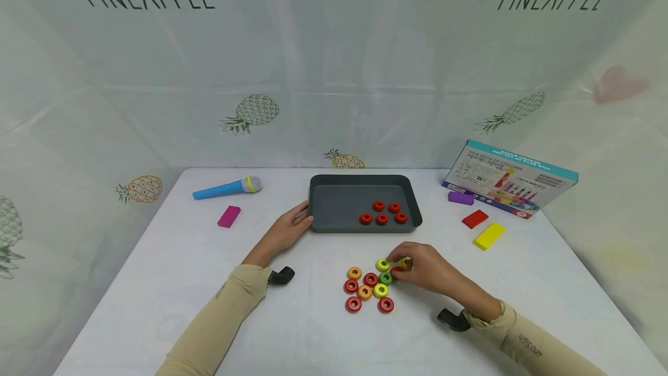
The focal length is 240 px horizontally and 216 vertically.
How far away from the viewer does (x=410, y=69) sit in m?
0.455

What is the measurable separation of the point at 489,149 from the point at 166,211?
805 mm

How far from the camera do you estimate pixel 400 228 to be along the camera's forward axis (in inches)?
22.76

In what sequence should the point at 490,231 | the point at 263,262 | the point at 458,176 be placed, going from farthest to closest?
1. the point at 458,176
2. the point at 490,231
3. the point at 263,262

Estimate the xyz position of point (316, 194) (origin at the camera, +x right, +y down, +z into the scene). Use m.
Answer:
(-0.045, 0.021, 0.641)

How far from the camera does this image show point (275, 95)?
50.3 cm

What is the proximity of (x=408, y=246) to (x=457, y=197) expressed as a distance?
0.286 m

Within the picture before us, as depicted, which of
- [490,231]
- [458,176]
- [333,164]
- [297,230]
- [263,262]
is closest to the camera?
[263,262]

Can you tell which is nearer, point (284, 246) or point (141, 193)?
point (284, 246)

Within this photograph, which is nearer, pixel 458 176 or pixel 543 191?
pixel 543 191

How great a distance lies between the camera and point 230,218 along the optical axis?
58.4 cm

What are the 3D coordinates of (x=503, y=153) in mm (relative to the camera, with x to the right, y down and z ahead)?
(384, -87, 536)

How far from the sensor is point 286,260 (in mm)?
521

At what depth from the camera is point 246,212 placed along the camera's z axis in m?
0.598

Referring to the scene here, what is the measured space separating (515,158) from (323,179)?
0.450m

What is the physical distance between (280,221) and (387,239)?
25.4 centimetres

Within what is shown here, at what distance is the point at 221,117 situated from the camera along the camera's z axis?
1.782 ft

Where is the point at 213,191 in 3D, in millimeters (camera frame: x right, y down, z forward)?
(-316, 11, 627)

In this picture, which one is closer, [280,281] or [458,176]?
[280,281]

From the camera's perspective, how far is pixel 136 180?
0.626 m

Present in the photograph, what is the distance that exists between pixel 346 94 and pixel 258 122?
0.219 meters

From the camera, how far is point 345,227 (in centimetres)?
57.9

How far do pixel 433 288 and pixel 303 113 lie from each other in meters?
0.464
